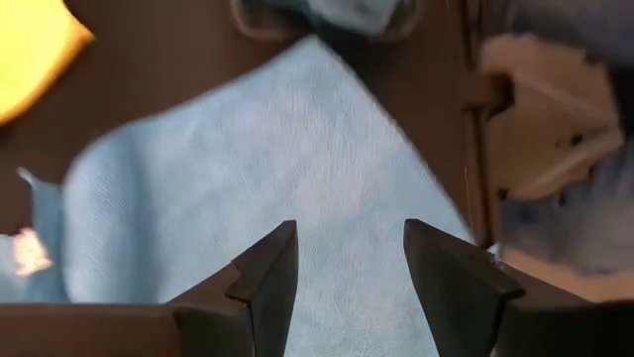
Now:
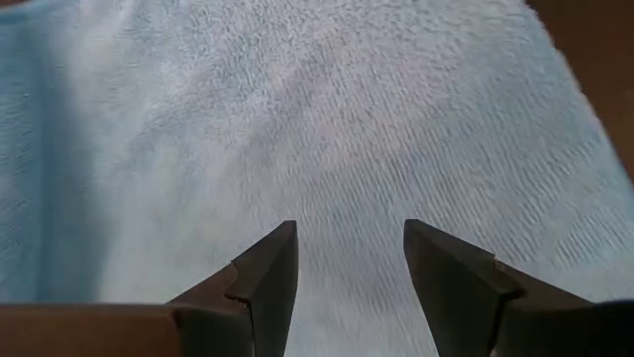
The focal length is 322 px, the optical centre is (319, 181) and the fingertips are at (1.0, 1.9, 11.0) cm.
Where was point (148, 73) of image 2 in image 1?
[200, 168]
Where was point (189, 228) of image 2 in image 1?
[221, 260]
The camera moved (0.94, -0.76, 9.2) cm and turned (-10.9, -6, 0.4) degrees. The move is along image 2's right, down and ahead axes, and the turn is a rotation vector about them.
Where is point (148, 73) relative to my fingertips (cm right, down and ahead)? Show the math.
Same point in image 1: (200, 168)
Lens distortion: small
Without the rotation = (200, 168) rotated by (10.9, 6, -0.4) degrees = (234, 108)
Parallax in x = 234 - 148 = 86 px
Pixels from centre = 234 - 319 = -85 px
Depth = (focal length * move right - pixels from centre * move ahead) / parallax = (322 * 0.94 - (-85) * 9.2) / 86 = (302.68 - (-782)) / 86 = 1084.68 / 86 = 12.6 cm
Right of the camera = (x - centre x) * depth / focal length = (148 - 319) * 12.6 / 322 = -6.7 cm
Down from the camera = (y - centre y) * depth / focal length = (73 - 181) * 12.6 / 322 = -4.2 cm
From the fingertips = (right, down, depth) - fingertips = (-6.7, -4.2, 12.6) - (1.0, 1.9, 11.0) = (-7.7, -6.1, 1.6) cm
Between the fingers? no
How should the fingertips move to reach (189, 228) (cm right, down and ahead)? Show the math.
Same point in image 1: (221, 260)
Lens distortion: small
Without the rotation = (221, 260) rotated by (10.9, 6, -0.4) degrees = (259, 197)
Parallax in x = 259 - 189 = 70 px
Pixels from centre = 259 - 319 = -60 px
Depth = (focal length * move right - pixels from centre * move ahead) / parallax = (322 * 0.94 - (-60) * 9.2) / 70 = (302.68 - (-552)) / 70 = 854.68 / 70 = 12.2 cm
Right of the camera = (x - centre x) * depth / focal length = (189 - 319) * 12.2 / 322 = -4.9 cm
Down from the camera = (y - centre y) * depth / focal length = (228 - 181) * 12.2 / 322 = 1.8 cm
From the fingertips = (right, down, depth) - fingertips = (-4.9, 1.8, 12.2) - (1.0, 1.9, 11.0) = (-5.9, -0.1, 1.2) cm
Between the fingers? no
